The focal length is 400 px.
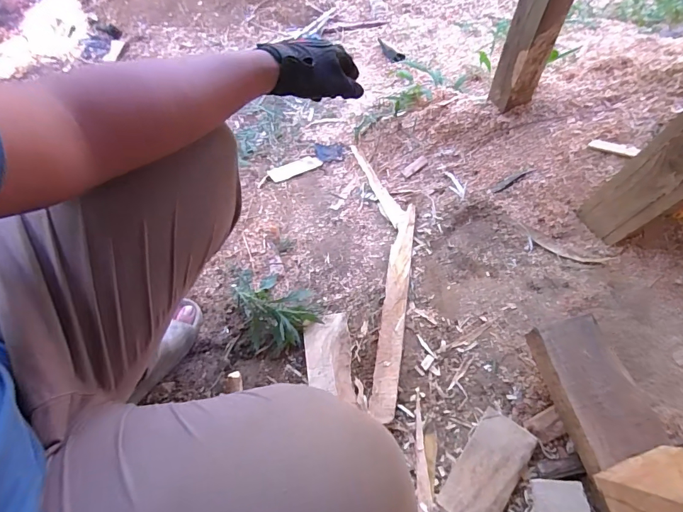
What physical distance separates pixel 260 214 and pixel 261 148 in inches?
12.38

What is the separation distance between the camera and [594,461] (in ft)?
1.85

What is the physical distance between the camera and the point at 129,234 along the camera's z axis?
45.6 cm

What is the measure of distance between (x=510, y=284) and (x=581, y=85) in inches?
24.88

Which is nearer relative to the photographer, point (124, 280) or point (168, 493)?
point (168, 493)

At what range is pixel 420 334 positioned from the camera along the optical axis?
796 mm

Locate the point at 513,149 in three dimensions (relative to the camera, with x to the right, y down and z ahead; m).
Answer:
(0.449, -0.278, 1.010)

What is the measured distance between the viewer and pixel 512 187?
38.09 inches

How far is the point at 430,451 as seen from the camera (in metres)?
0.68

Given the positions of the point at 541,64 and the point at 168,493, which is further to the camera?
the point at 541,64

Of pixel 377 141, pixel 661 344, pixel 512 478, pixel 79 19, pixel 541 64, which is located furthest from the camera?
pixel 79 19

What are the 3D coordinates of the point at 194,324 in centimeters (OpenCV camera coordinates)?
(-28.6, 13.4, 82.4)

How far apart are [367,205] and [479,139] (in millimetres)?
349

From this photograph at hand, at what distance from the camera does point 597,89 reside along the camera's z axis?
980 mm

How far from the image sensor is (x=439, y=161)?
1.09 meters

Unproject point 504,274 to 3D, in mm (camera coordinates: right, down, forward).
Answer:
(359, 40, 853)

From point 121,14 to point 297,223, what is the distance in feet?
4.70

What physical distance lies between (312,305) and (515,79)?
714mm

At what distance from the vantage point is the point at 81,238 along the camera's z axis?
43.7 cm

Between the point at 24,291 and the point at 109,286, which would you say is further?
the point at 109,286

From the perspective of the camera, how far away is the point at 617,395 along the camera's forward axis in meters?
0.60

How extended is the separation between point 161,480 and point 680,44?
1756 mm

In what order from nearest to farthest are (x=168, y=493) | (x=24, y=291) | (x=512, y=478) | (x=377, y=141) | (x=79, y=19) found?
(x=168, y=493)
(x=24, y=291)
(x=512, y=478)
(x=377, y=141)
(x=79, y=19)
